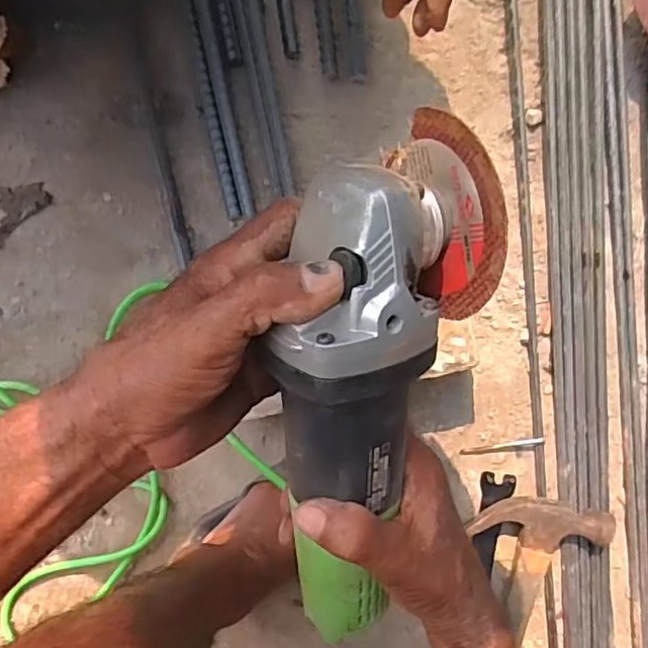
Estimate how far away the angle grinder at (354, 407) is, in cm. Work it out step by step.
Edges: (478, 138), (310, 623)
Actual size: about 25.0 cm
Apparent size = sqrt((478 - 310)^2 + (623 - 138)^2) = 513 px
Focal length: about 610 px
Distance from the camera = focal length * actual size / apparent size = 610 * 25.0 / 513 = 29.7 cm
